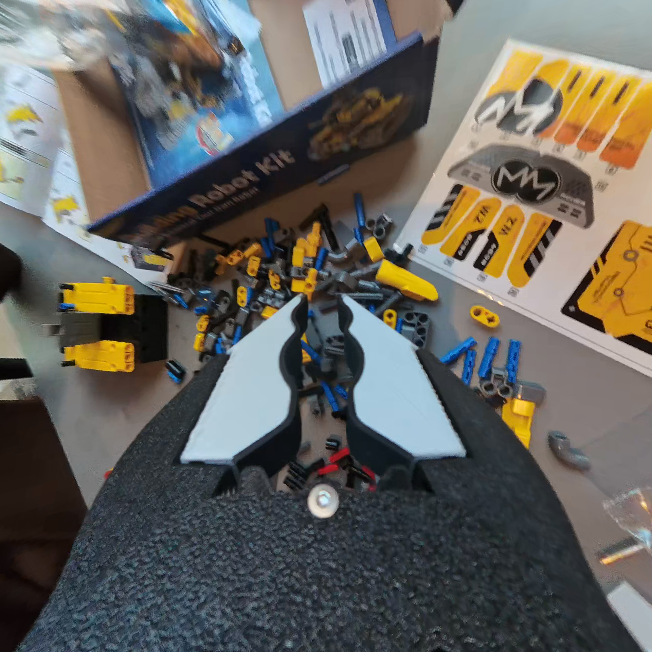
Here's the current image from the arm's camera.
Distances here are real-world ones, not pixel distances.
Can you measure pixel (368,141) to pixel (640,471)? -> about 9.2 in
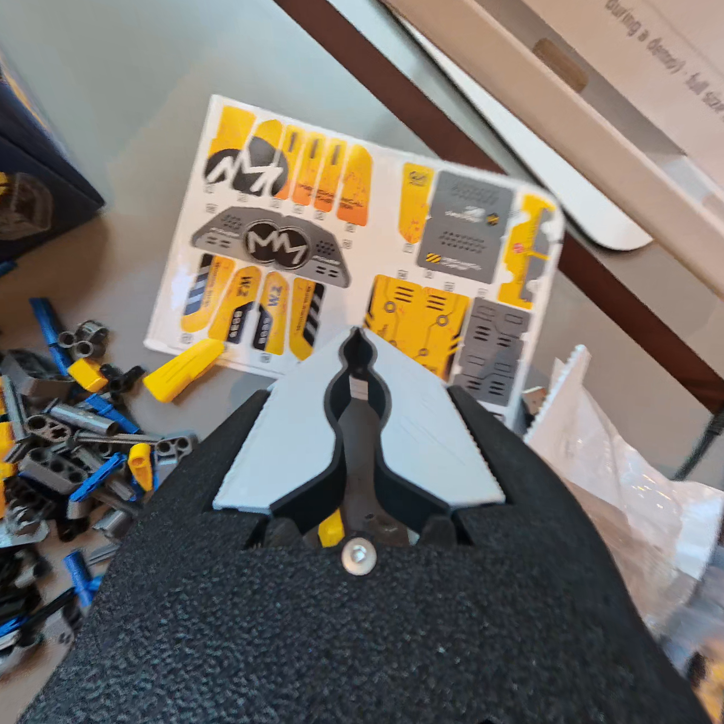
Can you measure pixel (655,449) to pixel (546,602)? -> about 7.5 in
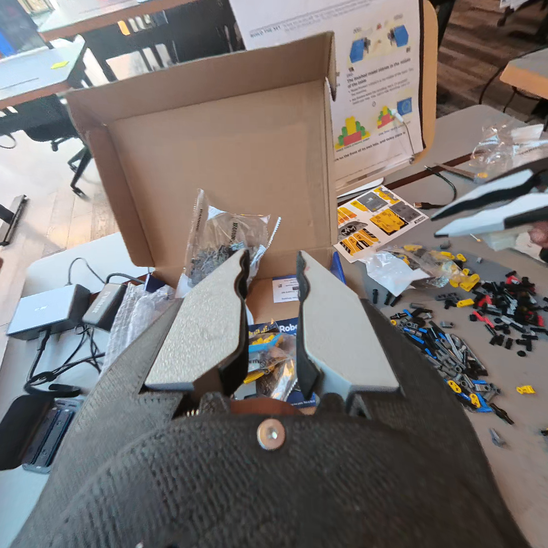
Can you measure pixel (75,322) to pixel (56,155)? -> about 114.1 in
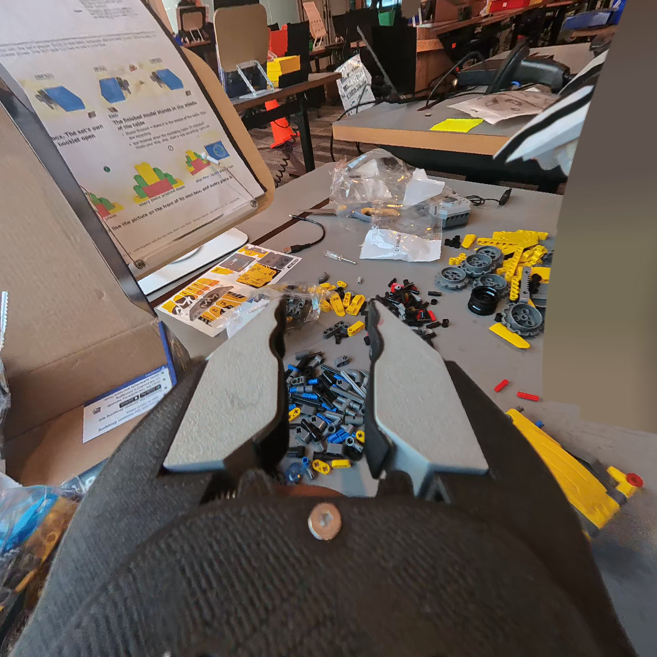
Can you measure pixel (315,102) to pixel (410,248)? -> about 221.6 in
